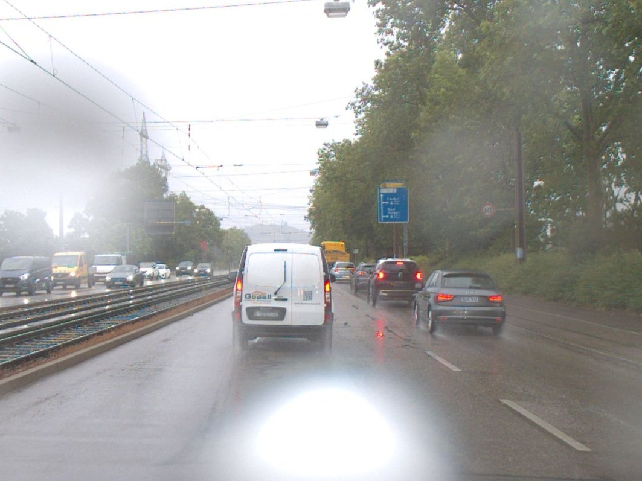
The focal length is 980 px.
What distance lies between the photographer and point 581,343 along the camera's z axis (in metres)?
19.8

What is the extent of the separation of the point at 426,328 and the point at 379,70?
38627 mm

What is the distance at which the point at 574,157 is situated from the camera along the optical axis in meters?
40.6

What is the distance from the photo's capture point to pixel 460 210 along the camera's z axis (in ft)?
196

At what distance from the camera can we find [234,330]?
1562 cm

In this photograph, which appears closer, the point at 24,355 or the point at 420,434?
the point at 420,434

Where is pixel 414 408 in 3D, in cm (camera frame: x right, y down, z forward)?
(99, 170, 1042)

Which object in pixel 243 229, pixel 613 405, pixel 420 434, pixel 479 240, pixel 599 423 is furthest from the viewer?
pixel 479 240

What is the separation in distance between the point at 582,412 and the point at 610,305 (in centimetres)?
2062

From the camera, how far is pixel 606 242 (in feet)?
118

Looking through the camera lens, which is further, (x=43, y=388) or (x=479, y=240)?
(x=479, y=240)

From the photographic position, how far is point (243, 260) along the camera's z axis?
1594 centimetres

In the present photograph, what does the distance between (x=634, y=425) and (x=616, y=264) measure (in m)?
21.4

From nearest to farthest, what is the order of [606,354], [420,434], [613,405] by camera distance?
[420,434] → [613,405] → [606,354]

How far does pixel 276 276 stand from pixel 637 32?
14.6 meters

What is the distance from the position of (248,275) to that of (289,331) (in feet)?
3.60

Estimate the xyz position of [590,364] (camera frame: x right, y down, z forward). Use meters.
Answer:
(4.50, 1.97, 16.59)

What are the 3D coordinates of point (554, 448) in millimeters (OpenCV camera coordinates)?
(1988, 1695, 8437)

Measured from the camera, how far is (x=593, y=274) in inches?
1271

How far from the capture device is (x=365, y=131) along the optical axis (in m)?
63.9

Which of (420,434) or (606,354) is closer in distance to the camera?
(420,434)

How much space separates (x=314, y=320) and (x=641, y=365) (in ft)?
17.7

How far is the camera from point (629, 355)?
57.6ft
